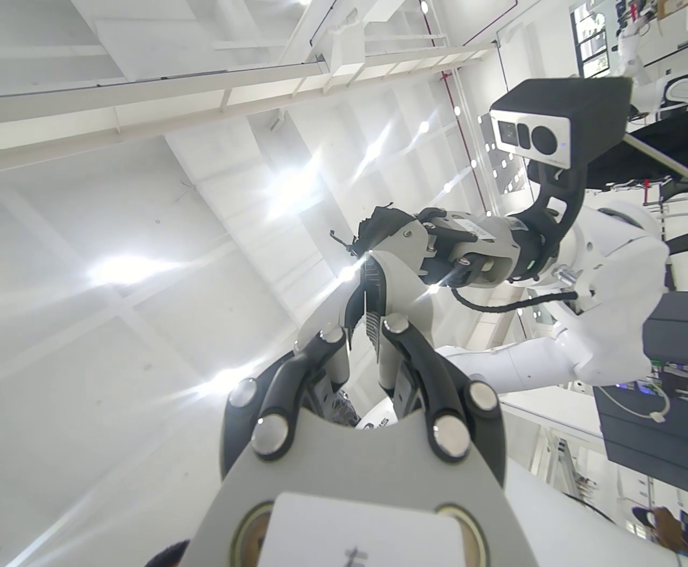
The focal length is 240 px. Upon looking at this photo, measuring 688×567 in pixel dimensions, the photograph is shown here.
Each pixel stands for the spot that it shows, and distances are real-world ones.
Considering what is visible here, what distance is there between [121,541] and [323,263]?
220.49 inches

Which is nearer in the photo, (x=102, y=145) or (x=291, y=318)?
(x=102, y=145)

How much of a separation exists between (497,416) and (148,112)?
538.3 cm

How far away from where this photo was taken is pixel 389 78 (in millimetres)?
6921

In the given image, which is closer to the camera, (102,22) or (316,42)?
(102,22)

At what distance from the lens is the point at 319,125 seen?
19.516ft

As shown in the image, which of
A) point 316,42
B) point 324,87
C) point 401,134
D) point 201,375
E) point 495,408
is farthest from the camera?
point 401,134

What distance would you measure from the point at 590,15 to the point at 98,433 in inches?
501.19

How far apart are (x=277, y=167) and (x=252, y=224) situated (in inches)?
61.67

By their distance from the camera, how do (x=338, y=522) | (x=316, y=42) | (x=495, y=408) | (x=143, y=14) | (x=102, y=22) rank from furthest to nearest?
1. (x=316, y=42)
2. (x=143, y=14)
3. (x=102, y=22)
4. (x=495, y=408)
5. (x=338, y=522)

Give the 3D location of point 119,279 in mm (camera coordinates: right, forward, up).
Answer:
(-4020, 3922, -233)

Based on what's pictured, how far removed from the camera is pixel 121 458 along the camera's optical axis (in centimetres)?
372.1

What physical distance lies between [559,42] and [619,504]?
10839mm

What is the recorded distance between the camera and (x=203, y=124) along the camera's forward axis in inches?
172.58

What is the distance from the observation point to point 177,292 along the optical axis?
4.462 metres

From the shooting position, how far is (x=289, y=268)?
5.619m

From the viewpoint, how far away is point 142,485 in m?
3.831

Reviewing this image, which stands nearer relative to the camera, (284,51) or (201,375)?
(201,375)

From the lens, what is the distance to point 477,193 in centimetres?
920.7

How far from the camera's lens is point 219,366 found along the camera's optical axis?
4845 mm

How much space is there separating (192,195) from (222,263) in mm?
1394

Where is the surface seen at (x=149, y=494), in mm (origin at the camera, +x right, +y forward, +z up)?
(-3494, 3869, -3734)

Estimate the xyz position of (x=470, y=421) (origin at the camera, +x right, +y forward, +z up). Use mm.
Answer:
(29, 65, -42)
